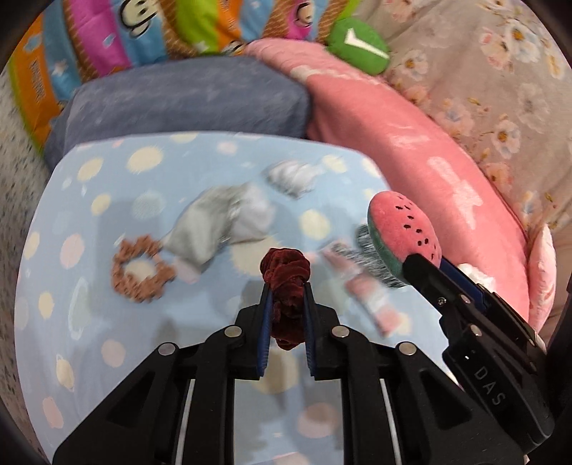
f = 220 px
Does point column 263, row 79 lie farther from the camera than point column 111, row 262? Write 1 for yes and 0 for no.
1

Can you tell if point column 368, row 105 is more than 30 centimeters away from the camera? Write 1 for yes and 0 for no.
1

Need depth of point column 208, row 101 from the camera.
43.1 centimeters

